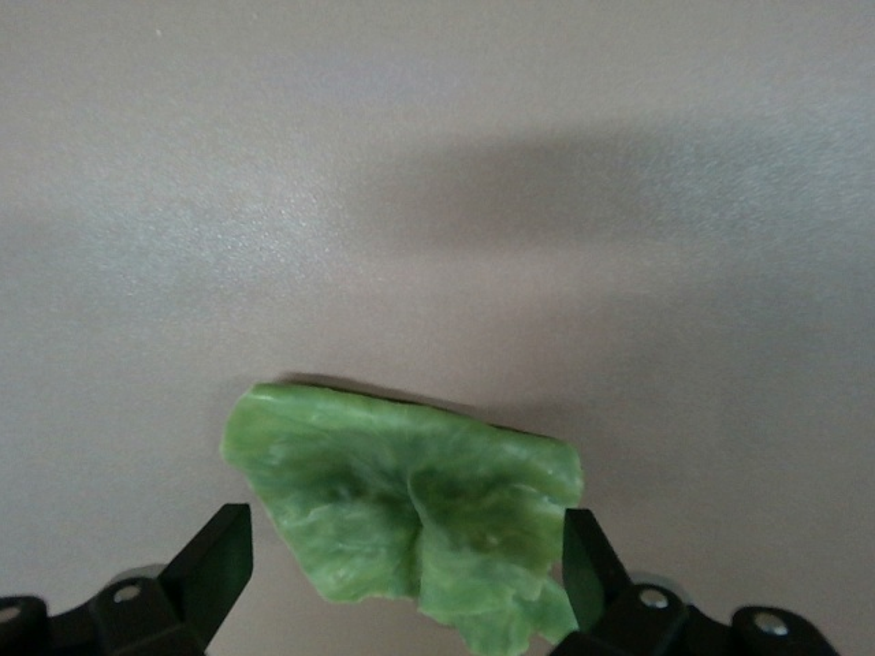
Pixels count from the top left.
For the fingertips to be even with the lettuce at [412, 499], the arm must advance 1.6 centimeters.
